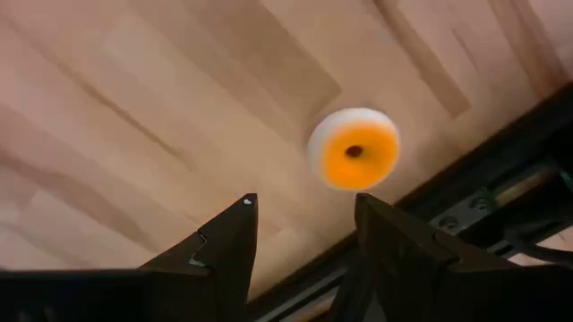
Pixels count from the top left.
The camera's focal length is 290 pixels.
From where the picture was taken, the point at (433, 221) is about 15.7cm away.
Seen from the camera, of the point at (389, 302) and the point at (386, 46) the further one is the point at (386, 46).
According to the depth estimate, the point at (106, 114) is 15.2cm from the camera.
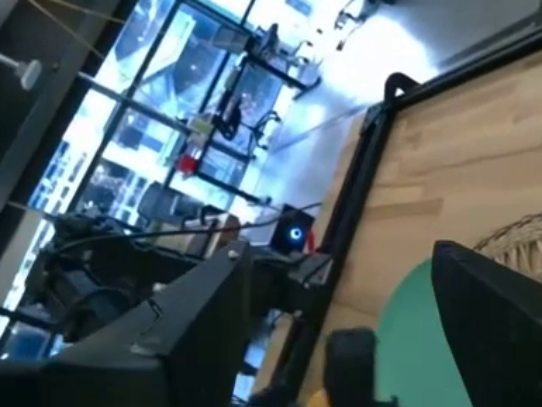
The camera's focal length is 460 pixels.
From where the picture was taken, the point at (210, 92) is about 423.1cm away.
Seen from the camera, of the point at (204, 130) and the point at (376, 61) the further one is the point at (204, 130).
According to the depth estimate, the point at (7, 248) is 392.6cm from the camera.
